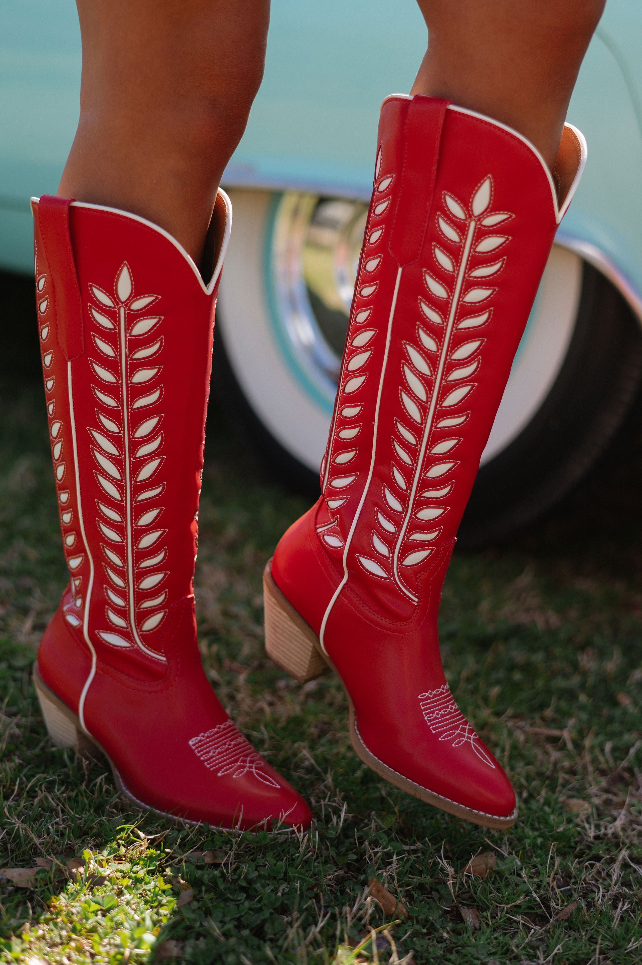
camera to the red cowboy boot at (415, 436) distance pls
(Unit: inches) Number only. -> 36.2
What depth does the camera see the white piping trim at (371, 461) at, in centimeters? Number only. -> 94.5
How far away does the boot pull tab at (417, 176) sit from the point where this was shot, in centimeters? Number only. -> 87.1
